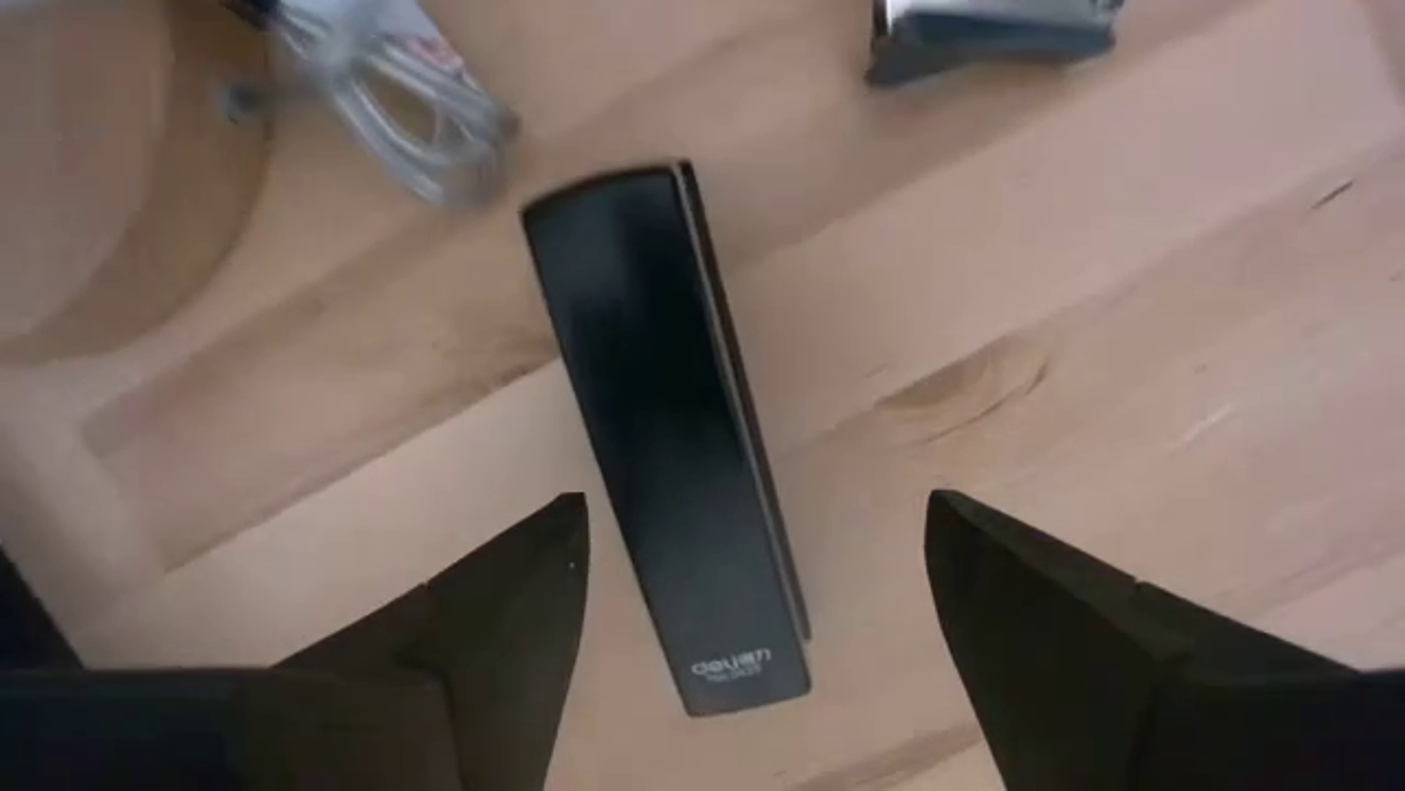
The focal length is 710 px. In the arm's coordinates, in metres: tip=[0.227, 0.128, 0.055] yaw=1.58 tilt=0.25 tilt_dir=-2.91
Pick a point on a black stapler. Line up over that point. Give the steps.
Black stapler: at (666, 429)
Going straight down, the gripper lands at: (760, 489)
Error right in the picture ≈ -0.017 m
Error up in the picture ≈ 0.011 m
Picture right, in the arm's axes = (cos(yaw), sin(yaw)) = (cos(1.58), sin(1.58)) = (-0.009, 1.000)
Picture up, in the arm's axes = (-sin(yaw), cos(yaw)) = (-1.000, -0.009)
Move = error right × picture right + error up × picture up = -0.017 × (-0.009, 1.000) + 0.011 × (-1.000, -0.009) = (-0.011, -0.017) m
New position = tip + move = (0.227, 0.128) + (-0.011, -0.017) = (0.216, 0.111) m
Length of the move = √((-0.011)² + (-0.017)²) = 0.02025 m
Lined up before the move (within 0.02 m)? 0.02025 ≥ 0.02, so no
